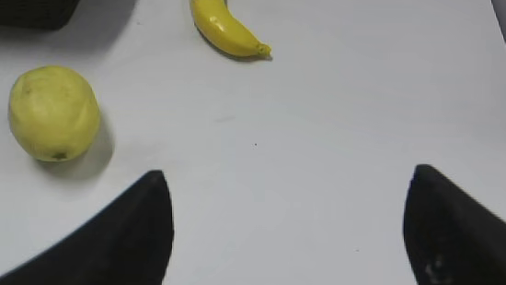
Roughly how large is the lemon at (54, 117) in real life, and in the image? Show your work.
Actual size ≈ 7.8 cm
Endpoints: (48, 65), (60, 161)
Size in pixels = √((60 − 48)² + (161 − 65)²) = 97 px
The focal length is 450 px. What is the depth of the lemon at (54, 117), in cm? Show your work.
Distance = focal length × actual size ÷ size in pixels = 450 × 7.8 ÷ 97 = 36.2 cm
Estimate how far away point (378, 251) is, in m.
0.357
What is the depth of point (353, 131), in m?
0.426
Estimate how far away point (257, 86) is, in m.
0.449
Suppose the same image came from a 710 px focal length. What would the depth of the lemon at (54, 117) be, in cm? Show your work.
Distance = focal length × actual size ÷ size in pixels = 710 × 7.8 ÷ 97 = 57.1 cm
